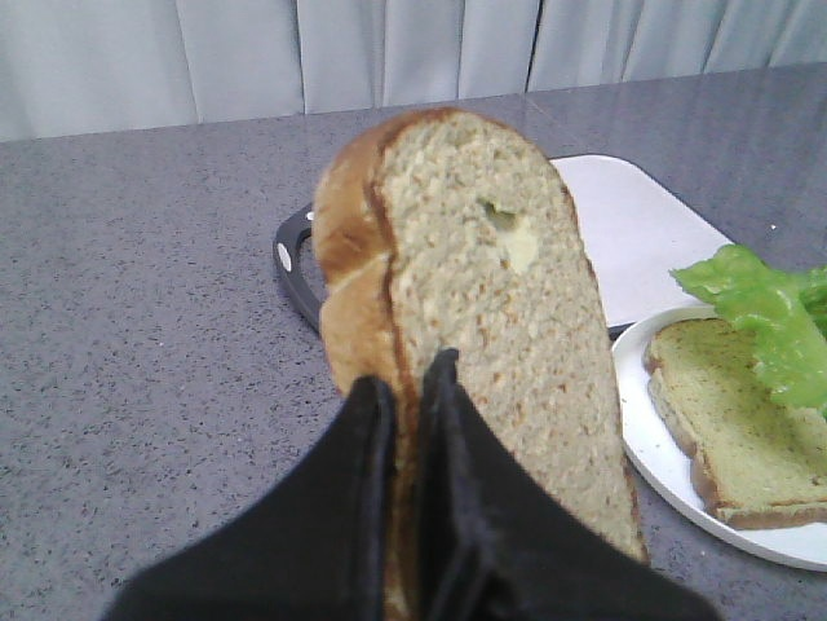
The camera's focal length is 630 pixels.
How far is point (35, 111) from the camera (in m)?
0.637
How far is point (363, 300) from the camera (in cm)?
12.4
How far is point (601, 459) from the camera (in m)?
0.170
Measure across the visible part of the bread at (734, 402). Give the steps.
Real size: about 13.4 cm
Endpoints: (695, 320), (794, 525)
Apparent size = sqrt((794 - 695)^2 + (525 - 320)^2) = 228 px
